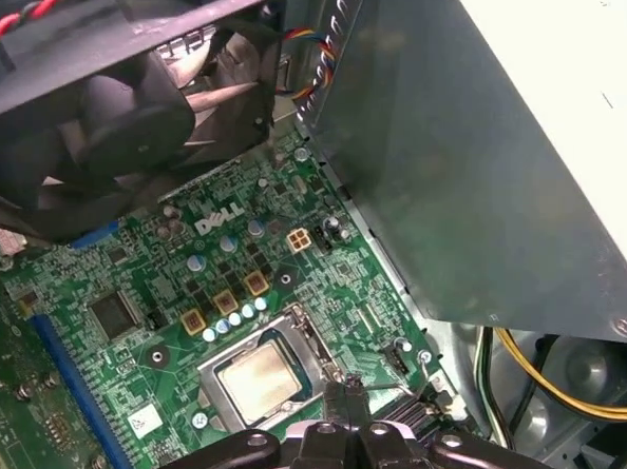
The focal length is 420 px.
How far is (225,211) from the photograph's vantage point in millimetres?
227

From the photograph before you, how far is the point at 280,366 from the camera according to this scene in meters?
0.213

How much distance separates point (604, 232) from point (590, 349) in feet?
0.664

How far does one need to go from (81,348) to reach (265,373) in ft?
0.299

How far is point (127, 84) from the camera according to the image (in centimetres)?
11.3

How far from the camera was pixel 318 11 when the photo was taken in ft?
0.534

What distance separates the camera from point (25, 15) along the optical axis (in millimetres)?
81

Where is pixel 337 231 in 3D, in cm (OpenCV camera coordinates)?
(1.3, -0.2, 23.1)

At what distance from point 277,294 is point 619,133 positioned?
0.543 feet

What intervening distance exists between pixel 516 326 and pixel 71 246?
20.7cm

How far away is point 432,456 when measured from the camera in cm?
9.8

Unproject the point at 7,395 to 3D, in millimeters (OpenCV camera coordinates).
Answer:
(-110, 58, 150)

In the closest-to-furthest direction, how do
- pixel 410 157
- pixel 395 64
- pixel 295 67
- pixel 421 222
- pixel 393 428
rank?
pixel 393 428
pixel 395 64
pixel 410 157
pixel 421 222
pixel 295 67

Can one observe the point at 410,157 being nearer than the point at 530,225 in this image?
No

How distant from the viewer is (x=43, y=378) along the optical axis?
6.93 inches

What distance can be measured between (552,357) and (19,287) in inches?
11.80

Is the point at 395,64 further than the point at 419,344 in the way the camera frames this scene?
No

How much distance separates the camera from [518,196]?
12.0cm

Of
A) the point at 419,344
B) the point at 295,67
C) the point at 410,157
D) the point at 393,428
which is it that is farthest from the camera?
the point at 419,344

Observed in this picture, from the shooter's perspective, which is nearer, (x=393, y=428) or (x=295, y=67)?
(x=393, y=428)

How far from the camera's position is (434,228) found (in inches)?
6.94

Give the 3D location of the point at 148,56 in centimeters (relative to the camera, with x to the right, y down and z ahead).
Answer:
(-4.8, -5.2, 12.0)

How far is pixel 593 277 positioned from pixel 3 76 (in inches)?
5.72
